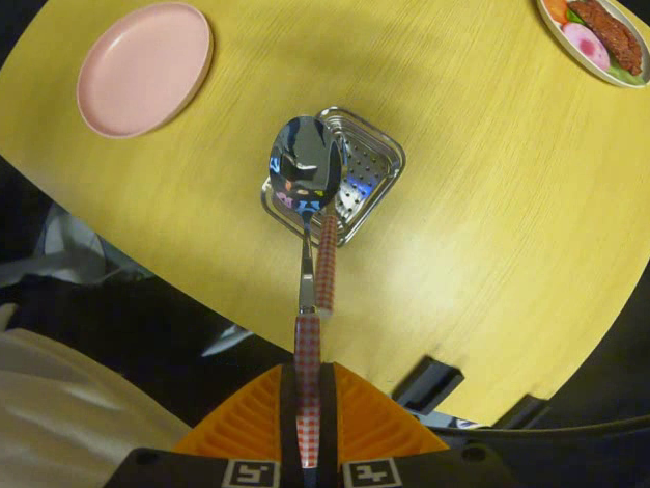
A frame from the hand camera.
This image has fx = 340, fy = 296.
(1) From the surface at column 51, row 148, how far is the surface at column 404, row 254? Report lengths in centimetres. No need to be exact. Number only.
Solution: 50
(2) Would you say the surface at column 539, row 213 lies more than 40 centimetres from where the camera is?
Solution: No.
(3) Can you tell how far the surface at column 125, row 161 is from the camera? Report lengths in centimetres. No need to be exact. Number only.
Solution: 34
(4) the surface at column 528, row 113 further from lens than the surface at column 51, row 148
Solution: No.
